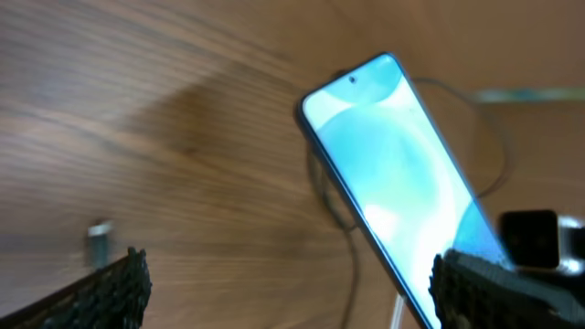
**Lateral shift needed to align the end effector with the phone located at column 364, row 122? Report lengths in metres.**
The left/right gap between the gripper fingers and the phone located at column 364, row 122 measures 0.036 m to the right.

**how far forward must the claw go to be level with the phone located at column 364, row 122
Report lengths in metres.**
The fingertips would draw level with the phone located at column 364, row 122 after a forward move of 0.071 m.

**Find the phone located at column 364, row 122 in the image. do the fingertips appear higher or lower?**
In the image, the fingertips appear lower than the phone located at column 364, row 122.

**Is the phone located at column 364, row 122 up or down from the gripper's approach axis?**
In the gripper's own frame, pointing straight at the phone located at column 364, row 122 requires the gripper to move up.

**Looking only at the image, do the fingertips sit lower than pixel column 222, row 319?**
No.

